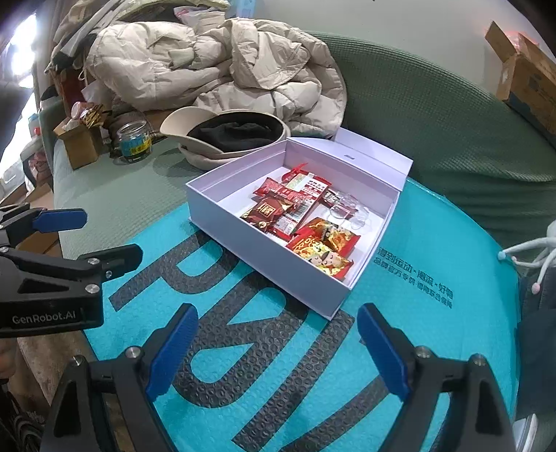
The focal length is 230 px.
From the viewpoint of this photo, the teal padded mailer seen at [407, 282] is 254 millimetres away.
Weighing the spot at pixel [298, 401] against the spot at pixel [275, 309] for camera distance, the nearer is the spot at pixel [298, 401].
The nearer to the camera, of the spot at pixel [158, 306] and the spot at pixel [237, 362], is the spot at pixel [237, 362].
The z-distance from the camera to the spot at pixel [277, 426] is 131 millimetres.
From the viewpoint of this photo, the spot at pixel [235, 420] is 132 millimetres away.
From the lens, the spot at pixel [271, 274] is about 229 millimetres away.
